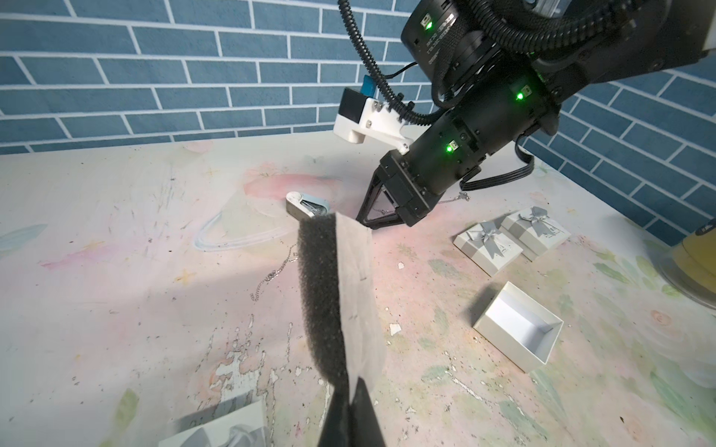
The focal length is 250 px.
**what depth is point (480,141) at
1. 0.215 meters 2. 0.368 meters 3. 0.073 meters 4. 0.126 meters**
1

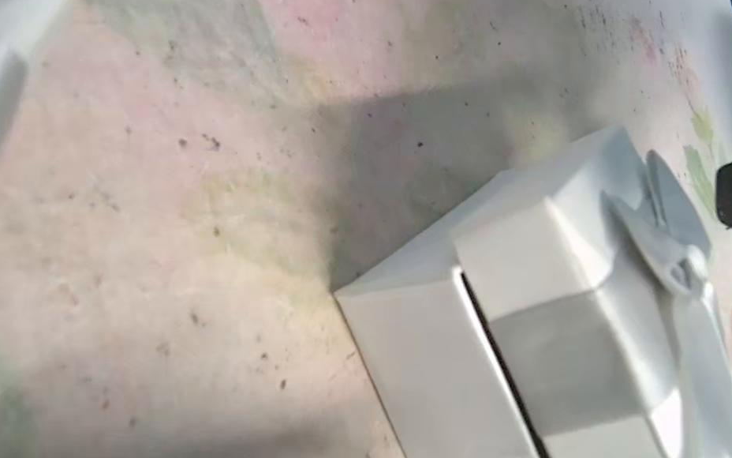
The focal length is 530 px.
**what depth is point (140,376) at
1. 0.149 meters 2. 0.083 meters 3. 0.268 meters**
2

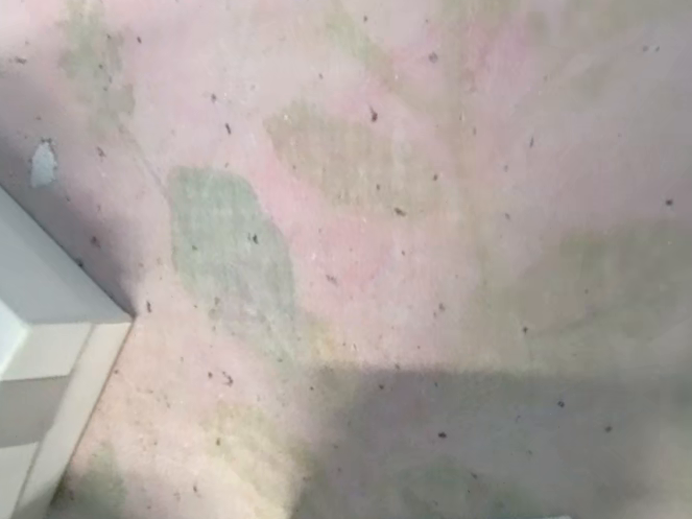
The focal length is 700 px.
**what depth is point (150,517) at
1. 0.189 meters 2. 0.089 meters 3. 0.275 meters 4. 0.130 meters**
1

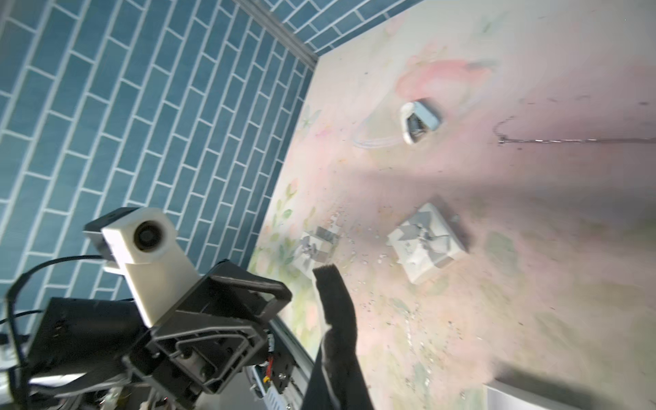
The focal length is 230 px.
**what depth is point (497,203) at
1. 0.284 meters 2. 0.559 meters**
1

